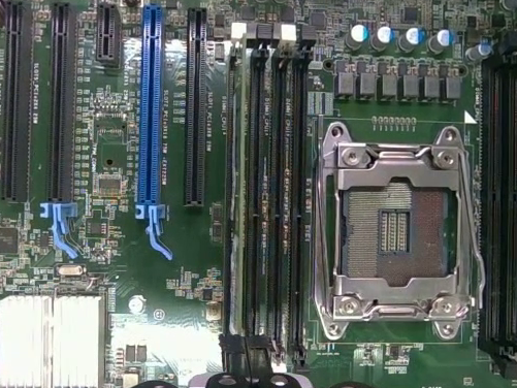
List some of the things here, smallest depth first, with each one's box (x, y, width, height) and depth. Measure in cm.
- blue PCIe slot: [135, 4, 37, 256]; 18.0 cm
- black RAM slot: [96, 2, 26, 66]; 18.4 cm
- black PCIe slot: [47, 3, 29, 199]; 18.4 cm
- black PCIe slot: [1, 1, 32, 201]; 18.5 cm
- cylindrical capacitor: [345, 24, 23, 27]; 18.9 cm
- cylindrical capacitor: [397, 28, 26, 25]; 18.9 cm
- black PCIe slot: [185, 8, 22, 198]; 19.1 cm

